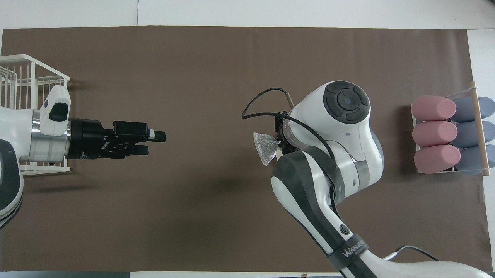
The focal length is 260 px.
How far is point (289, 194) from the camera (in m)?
0.398
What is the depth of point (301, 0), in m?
0.917
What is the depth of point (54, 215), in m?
0.832
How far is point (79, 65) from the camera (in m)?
0.885
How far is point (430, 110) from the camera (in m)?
0.733
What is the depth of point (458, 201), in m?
0.839
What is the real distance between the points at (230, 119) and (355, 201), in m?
0.478
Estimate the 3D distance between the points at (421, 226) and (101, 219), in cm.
99.4
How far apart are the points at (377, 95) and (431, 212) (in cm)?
41.0
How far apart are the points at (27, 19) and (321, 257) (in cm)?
126.2
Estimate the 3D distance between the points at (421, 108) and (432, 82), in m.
0.185
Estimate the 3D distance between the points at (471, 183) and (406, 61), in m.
0.439
